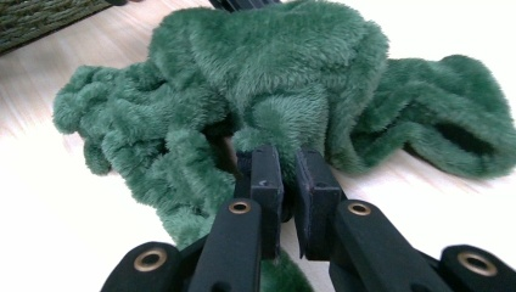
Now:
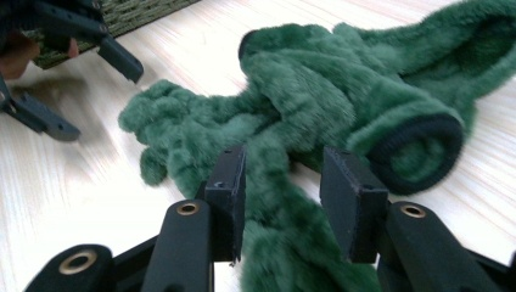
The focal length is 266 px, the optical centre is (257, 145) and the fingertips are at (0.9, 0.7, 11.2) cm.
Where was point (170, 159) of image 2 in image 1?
[105, 142]
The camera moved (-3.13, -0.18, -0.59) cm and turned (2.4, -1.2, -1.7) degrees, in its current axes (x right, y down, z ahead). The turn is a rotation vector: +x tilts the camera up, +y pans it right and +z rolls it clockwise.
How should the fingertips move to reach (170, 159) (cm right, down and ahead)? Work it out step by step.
In image 1: (105, 142)
Lens distortion: small
With the camera's turn undone = (105, 142) rotated by (-2.4, 1.2, 1.7) degrees = (112, 149)
Parallax in x = 112 - 170 = -58 px
Pixels from centre = 112 - 257 = -145 px
Depth = (focal length · move right - pixels from centre · move ahead) / parallax = (266 · (-3.13) - (-145) · (-0.59)) / (-58) = (-832.58 - 85.55) / (-58) = -918.13 / (-58) = 15.8 cm
Right of the camera = (x - centre x) · depth / focal length = (170 - 257) · 15.8 / 266 = -5.2 cm
Down from the camera = (y - centre y) · depth / focal length = (159 - 145) · 15.8 / 266 = 0.8 cm
Offset = (right, down, depth) - fingertips = (-5.2, 0.8, 15.8) - (0.9, 0.7, 11.2) = (-6.1, 0.1, 4.6) cm
Would closing now pinch that exact spot? no
